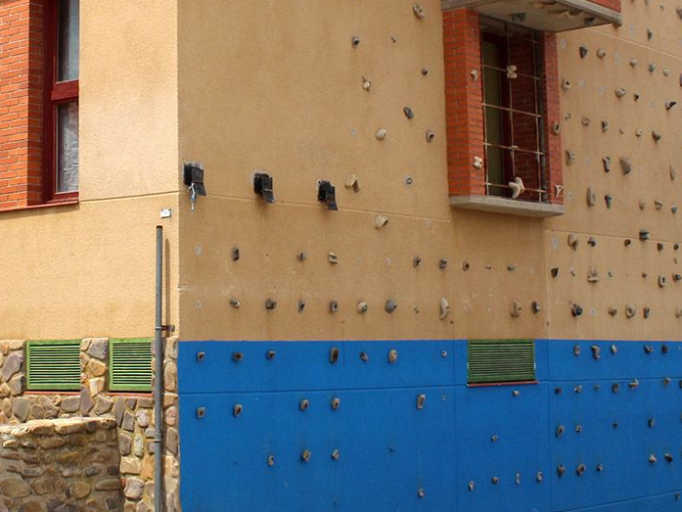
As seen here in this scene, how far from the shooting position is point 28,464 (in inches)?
434

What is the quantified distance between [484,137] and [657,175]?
169 inches

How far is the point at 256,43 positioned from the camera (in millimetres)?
12094

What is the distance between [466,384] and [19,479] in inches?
188

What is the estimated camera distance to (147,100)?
37.9 ft

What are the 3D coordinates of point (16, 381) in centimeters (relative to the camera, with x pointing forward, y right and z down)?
(1238, -280, 108)

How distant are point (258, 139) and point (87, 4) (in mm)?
1890

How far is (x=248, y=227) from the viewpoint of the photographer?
11837mm

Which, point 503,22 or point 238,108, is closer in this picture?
point 238,108

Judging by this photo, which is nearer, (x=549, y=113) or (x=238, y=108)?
(x=238, y=108)

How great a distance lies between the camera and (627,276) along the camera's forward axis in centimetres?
1707

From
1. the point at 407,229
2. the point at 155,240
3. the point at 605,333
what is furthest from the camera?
the point at 605,333

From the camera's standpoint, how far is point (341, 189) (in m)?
12.7

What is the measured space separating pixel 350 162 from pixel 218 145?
1656 millimetres

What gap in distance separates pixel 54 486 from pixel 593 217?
301 inches

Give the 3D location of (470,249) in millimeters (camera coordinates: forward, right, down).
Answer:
(14293, 1263, -77)

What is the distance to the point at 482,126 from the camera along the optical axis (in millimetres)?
14296

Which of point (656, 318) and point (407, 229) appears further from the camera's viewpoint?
point (656, 318)

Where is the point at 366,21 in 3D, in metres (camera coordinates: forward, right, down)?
(13.27, 0.24, -2.18)

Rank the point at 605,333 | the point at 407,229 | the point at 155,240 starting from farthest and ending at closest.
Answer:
the point at 605,333, the point at 407,229, the point at 155,240

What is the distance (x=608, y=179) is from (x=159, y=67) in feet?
23.1

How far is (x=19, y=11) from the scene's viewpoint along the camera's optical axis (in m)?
12.7

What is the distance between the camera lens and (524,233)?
15176mm
